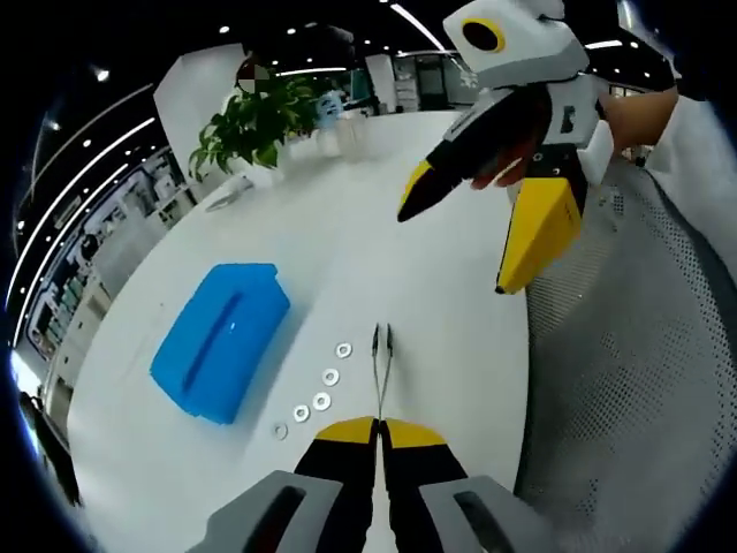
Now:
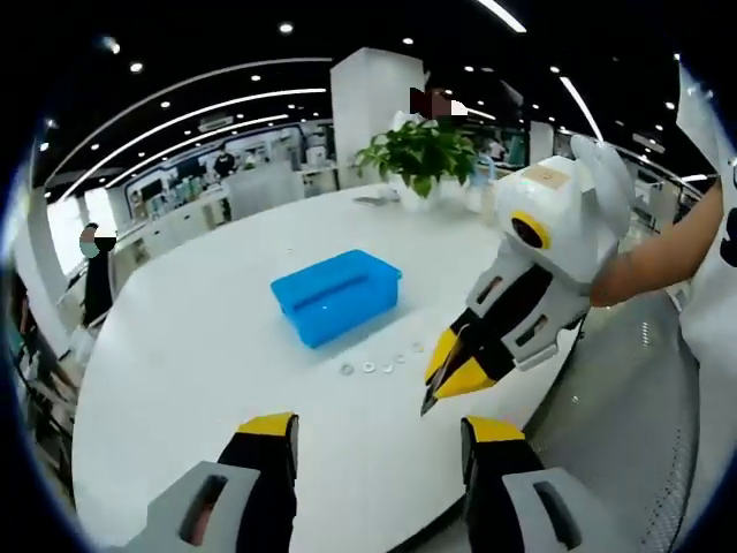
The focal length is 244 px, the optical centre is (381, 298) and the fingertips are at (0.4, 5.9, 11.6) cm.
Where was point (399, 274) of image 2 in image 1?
[274, 269]
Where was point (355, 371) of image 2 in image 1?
[289, 428]
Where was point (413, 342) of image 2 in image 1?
[335, 346]
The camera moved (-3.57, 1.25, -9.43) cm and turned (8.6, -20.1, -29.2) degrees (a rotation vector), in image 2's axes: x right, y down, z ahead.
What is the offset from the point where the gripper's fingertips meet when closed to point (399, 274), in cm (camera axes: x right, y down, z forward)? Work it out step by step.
Match in image 1: (274, 269)
Lens distortion: too large to triangulate
Estimated depth ≈ 35.1 cm
Right of the camera = (x - centre x) · depth / focal length = (399 - 381) · 35.1 / 244 = 2.6 cm
Down from the camera = (y - centre y) · depth / focal length = (274 - 298) · 35.1 / 244 = -3.5 cm
From the fingertips = (right, down, depth) - fingertips = (2.6, -3.5, 35.1) - (0.4, 5.9, 11.6) = (2.2, -9.4, 23.5) cm
If I closed now, would that point be between the fingertips? no
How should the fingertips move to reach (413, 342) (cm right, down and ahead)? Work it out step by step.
Match in image 1: (335, 346)
Lens distortion: small
Corrected for the turn = (335, 346) rotated by (-8.6, 20.1, 29.2) degrees = (390, 375)
Parallax in y = 375 - 342 = 33 px
Pixels from centre = 375 - 298 = 77 px
Depth = (focal length · move down - pixels from centre · move ahead) / parallax = (244 · 1.25 - 77 · (-9.43)) / 33 = (305 - (-726.11)) / 33 = 1031.11 / 33 = 31.2 cm
Right of the camera = (x - centre x) · depth / focal length = (413 - 381) · 31.2 / 244 = 4.1 cm
Down from the camera = (y - centre y) · depth / focal length = (342 - 298) · 31.2 / 244 = 5.6 cm
From the fingertips = (right, down, depth) - fingertips = (4.1, 5.6, 31.2) - (0.4, 5.9, 11.6) = (3.7, -0.3, 19.6) cm
If I closed now, would that point be between the fingertips? no
